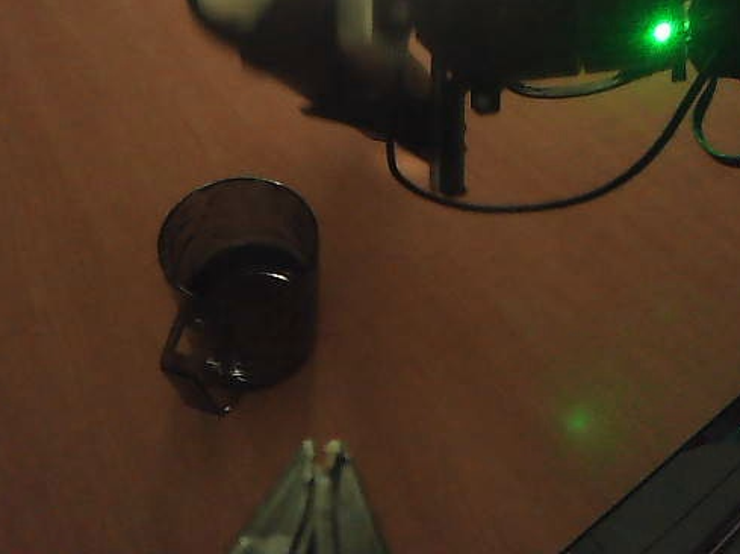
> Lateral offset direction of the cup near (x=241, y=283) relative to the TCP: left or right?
It's left for the cup near (x=241, y=283).
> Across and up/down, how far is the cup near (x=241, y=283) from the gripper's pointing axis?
The gripper should go 7.9 cm to the left and 16.4 cm down.
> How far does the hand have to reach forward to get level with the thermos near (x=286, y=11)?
That'd be 23.1 cm.
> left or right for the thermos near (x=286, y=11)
It's left for the thermos near (x=286, y=11).
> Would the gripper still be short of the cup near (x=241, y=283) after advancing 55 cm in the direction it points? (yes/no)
no
